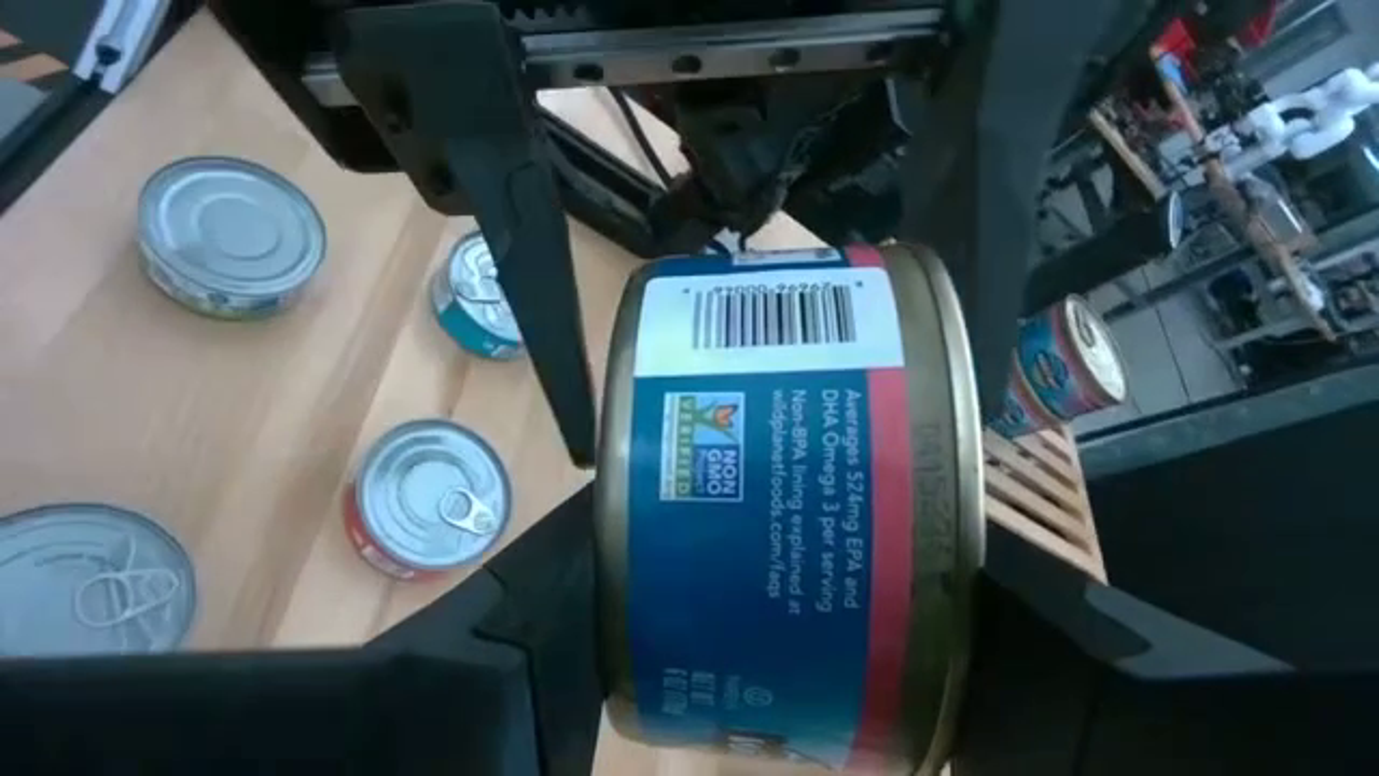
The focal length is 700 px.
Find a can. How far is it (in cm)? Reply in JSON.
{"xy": [787, 486], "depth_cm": 7.8}
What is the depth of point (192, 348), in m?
0.358
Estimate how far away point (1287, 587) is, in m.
1.109
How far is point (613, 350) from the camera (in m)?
0.089
